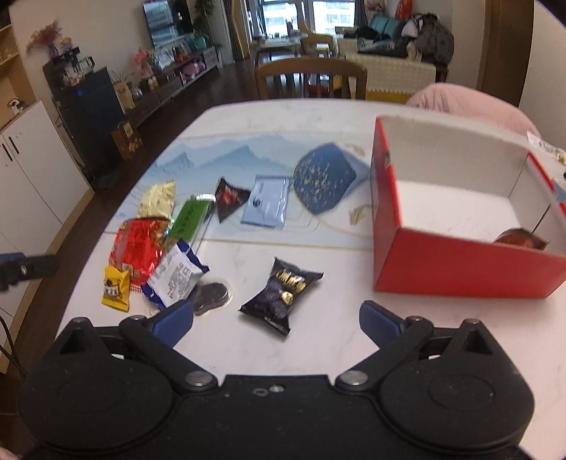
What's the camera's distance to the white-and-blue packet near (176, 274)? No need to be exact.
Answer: About 281mm.
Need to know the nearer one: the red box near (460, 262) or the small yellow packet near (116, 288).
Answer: The red box.
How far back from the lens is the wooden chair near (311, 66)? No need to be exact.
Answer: About 878mm.
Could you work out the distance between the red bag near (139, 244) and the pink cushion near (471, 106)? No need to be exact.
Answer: About 973mm.
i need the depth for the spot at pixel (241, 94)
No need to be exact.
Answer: About 2726mm.
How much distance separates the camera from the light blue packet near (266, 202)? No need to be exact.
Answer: About 365mm.
